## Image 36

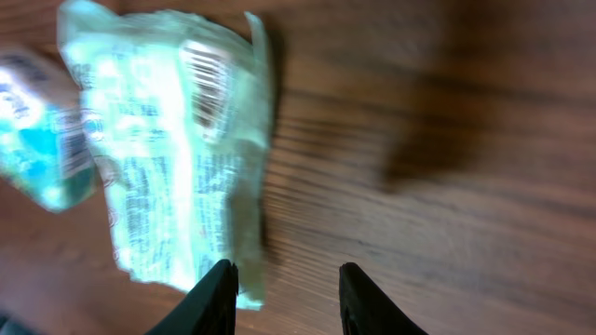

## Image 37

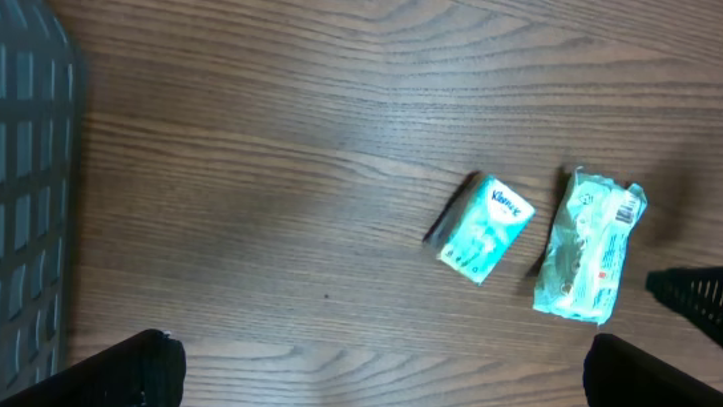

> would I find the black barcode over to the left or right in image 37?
right
